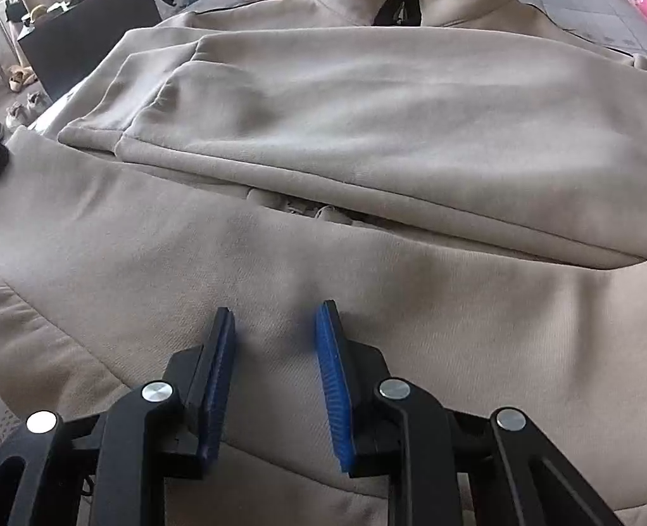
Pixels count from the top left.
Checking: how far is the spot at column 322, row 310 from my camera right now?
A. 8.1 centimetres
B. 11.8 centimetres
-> B. 11.8 centimetres
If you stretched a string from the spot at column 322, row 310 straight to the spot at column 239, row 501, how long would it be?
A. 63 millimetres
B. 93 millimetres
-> A. 63 millimetres
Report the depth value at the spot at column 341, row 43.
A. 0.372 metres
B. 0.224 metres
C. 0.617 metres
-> B. 0.224 metres
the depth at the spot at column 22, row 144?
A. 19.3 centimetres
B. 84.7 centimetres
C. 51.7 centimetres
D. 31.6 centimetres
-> A. 19.3 centimetres
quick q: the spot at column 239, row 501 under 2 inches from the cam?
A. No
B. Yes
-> A. No
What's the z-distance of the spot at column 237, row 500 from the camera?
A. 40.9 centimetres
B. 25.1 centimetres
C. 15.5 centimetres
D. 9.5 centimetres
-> D. 9.5 centimetres
